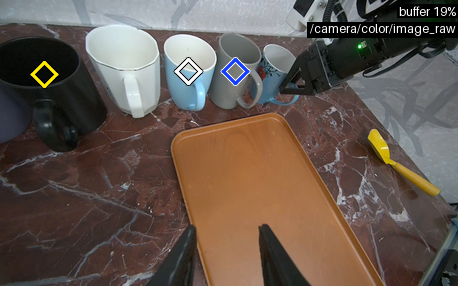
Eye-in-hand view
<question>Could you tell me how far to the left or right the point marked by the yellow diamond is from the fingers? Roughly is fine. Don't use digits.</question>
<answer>Left twenty-six centimetres</answer>
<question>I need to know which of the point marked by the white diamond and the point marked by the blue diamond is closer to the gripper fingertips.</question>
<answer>The point marked by the white diamond</answer>
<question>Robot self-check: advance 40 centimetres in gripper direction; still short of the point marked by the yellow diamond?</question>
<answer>Nope</answer>
